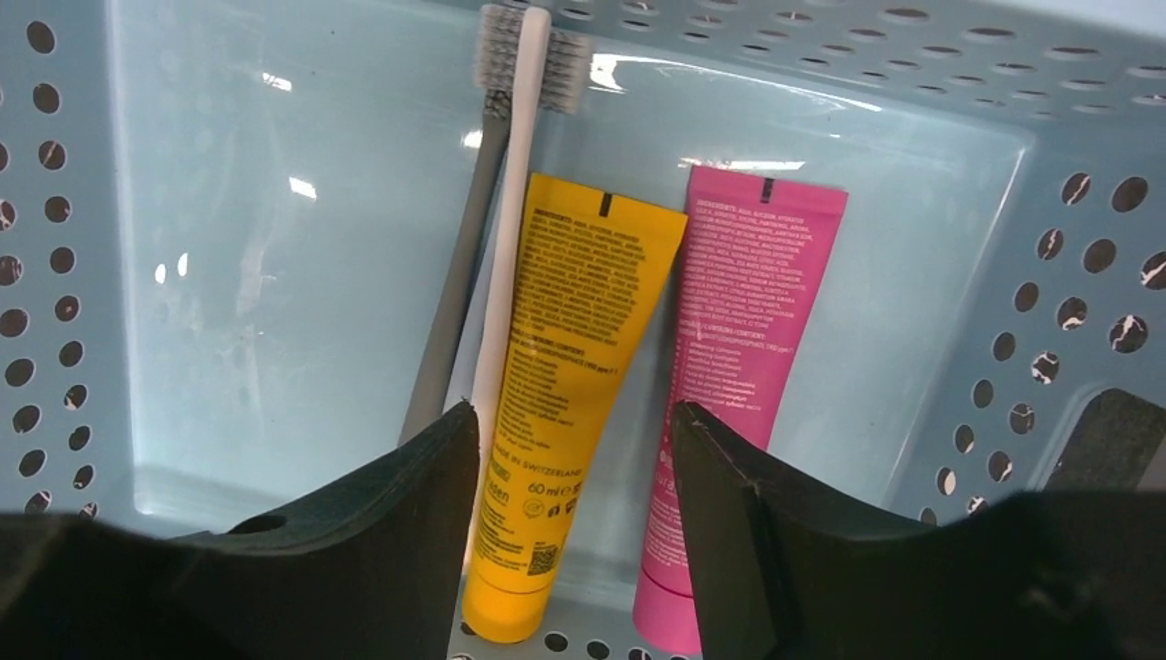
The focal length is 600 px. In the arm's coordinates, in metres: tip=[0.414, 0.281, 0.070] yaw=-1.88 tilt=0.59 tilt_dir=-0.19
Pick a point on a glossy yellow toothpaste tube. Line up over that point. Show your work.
Glossy yellow toothpaste tube: at (601, 239)
Where the gripper would land: (561, 374)
Gap right in the image ≈ 0.010 m
Gap up in the image ≈ 0.038 m
Image right, in the arm's axes = (cos(yaw), sin(yaw)) = (cos(-1.88), sin(-1.88)) = (-0.304, -0.953)
Image up, in the arm's axes = (-sin(yaw), cos(yaw)) = (0.953, -0.304)
Move = gap right · image right + gap up · image up = 0.010 · (-0.304, -0.953) + 0.038 · (0.953, -0.304) = (0.033, -0.021) m
New position = tip + move = (0.414, 0.281) + (0.033, -0.021) = (0.447, 0.260) m
Distance to move = √(0.033² + (-0.021)²) = 0.039 m
Lined up before the move (within 0.02 m)? 0.039 ≥ 0.02, so no
